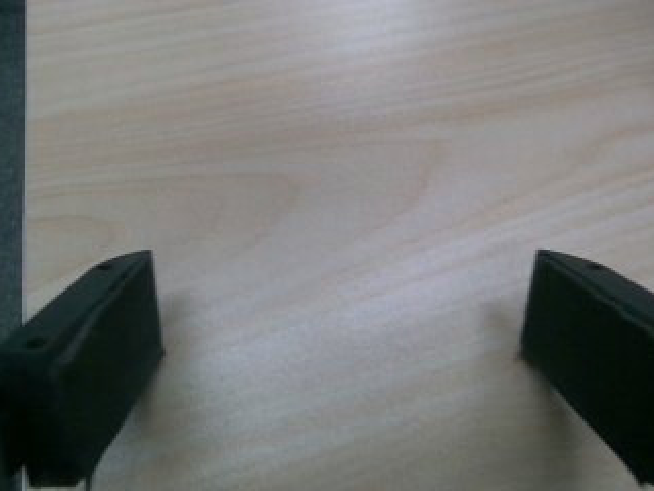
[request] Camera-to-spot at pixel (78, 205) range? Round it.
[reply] about 0.11 metres
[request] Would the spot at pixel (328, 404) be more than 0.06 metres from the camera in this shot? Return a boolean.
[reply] true
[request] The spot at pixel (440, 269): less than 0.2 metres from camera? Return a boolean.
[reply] true
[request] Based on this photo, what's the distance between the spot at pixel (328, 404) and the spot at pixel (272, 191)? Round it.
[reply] about 0.06 metres
